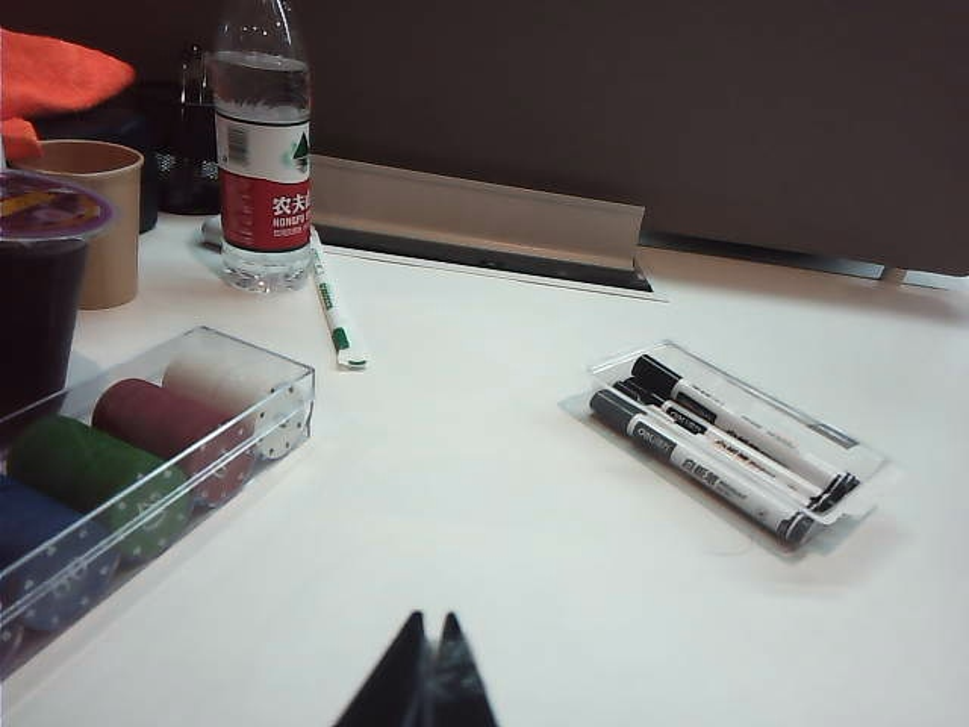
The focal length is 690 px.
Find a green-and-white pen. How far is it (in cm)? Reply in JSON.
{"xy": [352, 356], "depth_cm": 44.2}
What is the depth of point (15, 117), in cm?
46.9
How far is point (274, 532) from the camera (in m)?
0.308
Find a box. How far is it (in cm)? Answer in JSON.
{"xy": [132, 455], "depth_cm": 28.3}
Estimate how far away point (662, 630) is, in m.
0.294
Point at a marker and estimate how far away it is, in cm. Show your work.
Pixel: (694, 458)
Edges: (596, 393), (807, 532)
Span in the image = √((807 - 596)² + (532 - 393)²) = 253 px
Actual span ≈ 13.8 cm
Depth = focal length · actual span / span in the image = 690 · 13.8 / 253 = 37.6 cm
